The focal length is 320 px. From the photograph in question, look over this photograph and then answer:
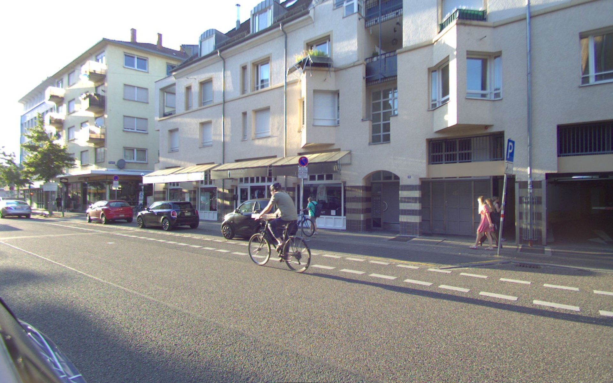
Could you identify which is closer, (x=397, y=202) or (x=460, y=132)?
(x=460, y=132)

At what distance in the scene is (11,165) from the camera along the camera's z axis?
139ft

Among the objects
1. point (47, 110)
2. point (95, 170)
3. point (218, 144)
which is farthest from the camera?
point (47, 110)

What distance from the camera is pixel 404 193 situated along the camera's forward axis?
12969 millimetres

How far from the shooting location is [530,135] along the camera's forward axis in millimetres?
10460

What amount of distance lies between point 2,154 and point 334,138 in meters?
48.1

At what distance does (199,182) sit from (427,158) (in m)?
15.2

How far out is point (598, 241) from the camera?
35.8 feet

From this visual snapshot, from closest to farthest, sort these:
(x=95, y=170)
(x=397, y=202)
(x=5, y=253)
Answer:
1. (x=5, y=253)
2. (x=397, y=202)
3. (x=95, y=170)

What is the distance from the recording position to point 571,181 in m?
19.8

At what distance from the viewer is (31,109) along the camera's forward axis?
159 feet

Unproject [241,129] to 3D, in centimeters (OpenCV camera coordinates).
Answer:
(-358, -353, 1908)

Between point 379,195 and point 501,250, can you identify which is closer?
point 501,250

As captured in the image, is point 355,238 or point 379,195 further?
point 379,195

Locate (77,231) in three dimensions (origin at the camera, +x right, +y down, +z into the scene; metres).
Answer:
(-10.59, 1.87, 15.02)

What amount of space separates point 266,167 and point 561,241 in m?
13.4

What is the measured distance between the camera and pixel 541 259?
8145 mm

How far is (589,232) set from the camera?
43.8 ft

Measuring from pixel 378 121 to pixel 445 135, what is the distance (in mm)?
4665

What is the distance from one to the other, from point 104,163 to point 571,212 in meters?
37.6

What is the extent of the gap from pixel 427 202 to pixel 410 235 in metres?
1.98

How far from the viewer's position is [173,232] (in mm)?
14953

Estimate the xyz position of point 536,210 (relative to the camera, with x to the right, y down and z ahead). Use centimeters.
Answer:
(758, 62, 1029)
